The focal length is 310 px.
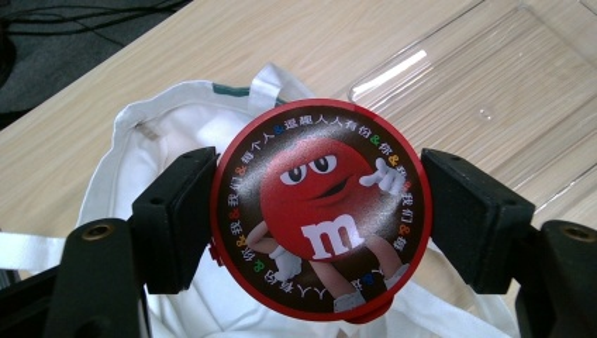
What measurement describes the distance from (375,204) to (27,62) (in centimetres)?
165.0

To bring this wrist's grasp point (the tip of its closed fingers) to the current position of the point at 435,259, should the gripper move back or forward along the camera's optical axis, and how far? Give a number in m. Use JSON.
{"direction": "forward", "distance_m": 0.177}

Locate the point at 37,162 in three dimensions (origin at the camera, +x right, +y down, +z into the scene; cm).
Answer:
(-30.7, -0.8, 35.6)

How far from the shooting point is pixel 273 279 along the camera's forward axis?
0.252ft

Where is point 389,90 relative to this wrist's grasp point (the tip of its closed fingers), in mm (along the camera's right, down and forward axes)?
(90, -88, 224)

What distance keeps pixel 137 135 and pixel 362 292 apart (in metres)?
0.266

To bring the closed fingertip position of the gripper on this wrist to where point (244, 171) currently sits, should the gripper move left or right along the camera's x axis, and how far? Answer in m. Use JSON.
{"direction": "left", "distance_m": 0.025}

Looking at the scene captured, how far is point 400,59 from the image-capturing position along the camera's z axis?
0.344 m

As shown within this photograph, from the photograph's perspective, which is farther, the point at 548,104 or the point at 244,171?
the point at 548,104

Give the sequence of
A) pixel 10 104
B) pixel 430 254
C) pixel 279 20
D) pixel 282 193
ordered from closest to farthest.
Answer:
pixel 282 193
pixel 430 254
pixel 279 20
pixel 10 104

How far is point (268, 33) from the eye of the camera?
37.0 cm

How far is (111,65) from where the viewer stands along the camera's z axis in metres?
0.382

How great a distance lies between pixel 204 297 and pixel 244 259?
252 mm

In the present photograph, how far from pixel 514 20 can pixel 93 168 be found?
0.507 meters

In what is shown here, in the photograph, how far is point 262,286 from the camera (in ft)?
0.252

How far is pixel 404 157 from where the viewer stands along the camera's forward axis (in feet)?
0.272

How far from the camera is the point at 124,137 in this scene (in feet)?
0.853

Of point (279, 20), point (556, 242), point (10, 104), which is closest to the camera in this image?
point (556, 242)

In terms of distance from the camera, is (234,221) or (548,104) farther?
(548,104)

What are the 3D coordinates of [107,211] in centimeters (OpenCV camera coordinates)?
(-16.0, 3.6, 25.4)

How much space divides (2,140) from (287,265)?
46.4 cm

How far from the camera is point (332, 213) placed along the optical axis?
0.079 m

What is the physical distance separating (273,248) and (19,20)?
1.784 m

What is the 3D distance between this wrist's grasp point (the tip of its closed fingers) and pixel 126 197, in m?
0.225

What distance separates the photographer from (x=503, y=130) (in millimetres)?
313

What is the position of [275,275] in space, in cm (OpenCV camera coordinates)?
(-0.6, 2.7, 7.7)

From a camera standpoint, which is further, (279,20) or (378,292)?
(279,20)
